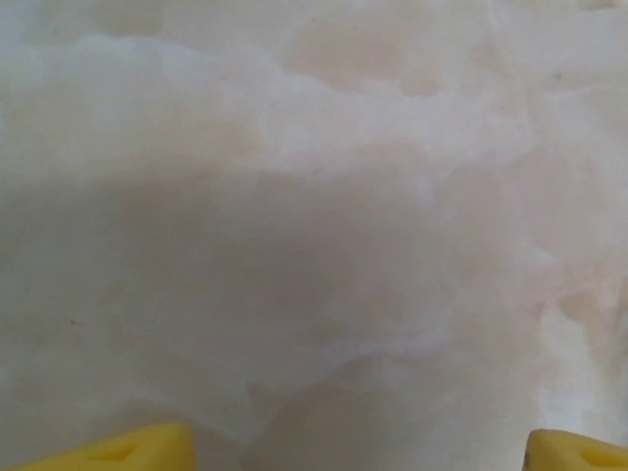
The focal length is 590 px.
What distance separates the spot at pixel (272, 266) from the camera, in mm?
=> 113 millimeters
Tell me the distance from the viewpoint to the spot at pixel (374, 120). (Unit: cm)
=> 12.3 centimeters
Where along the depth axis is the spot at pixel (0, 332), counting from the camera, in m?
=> 0.101 meters
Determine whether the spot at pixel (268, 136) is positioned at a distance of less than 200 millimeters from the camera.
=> Yes
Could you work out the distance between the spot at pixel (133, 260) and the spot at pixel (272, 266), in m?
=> 0.025 meters
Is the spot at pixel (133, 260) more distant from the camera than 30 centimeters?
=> No
